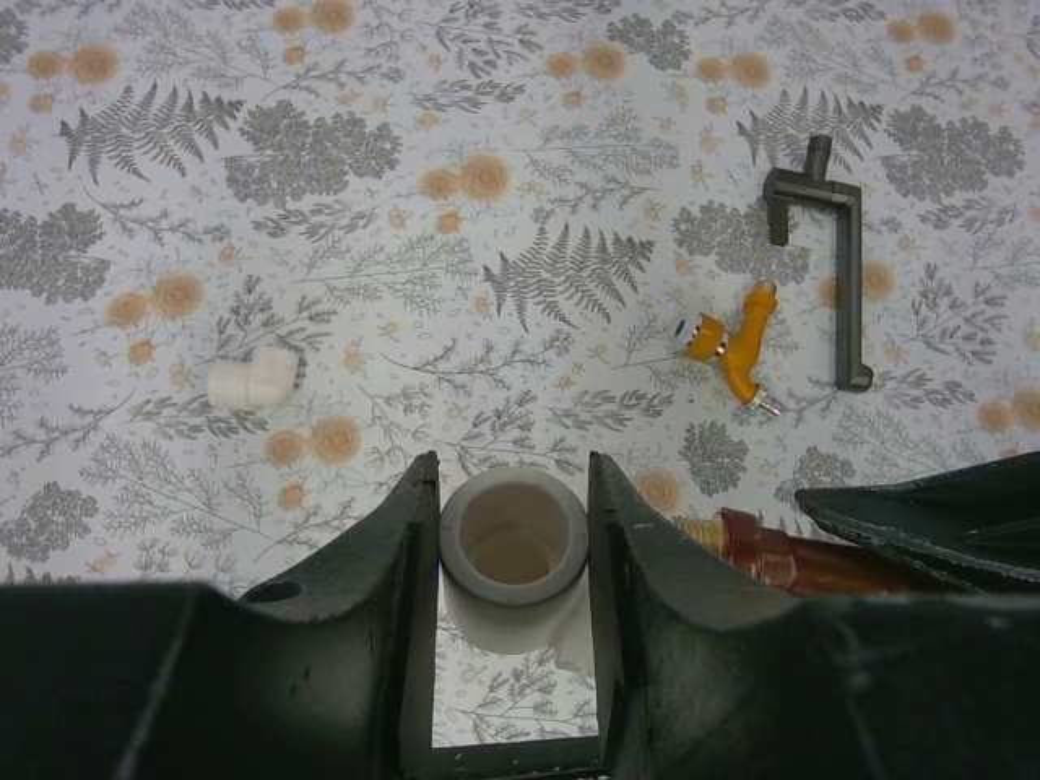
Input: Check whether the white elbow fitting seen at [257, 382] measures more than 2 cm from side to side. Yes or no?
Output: Yes
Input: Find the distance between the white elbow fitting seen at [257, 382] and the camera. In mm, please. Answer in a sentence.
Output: Measured from the camera, the white elbow fitting seen at [257, 382] is 480 mm away.
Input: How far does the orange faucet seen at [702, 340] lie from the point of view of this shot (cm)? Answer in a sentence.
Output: The estimated depth of the orange faucet seen at [702, 340] from the camera is 51.4 cm.
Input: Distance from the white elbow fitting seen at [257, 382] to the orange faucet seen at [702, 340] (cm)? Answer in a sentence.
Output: The actual distance between the orange faucet seen at [702, 340] and the white elbow fitting seen at [257, 382] is close to 34.9 cm.
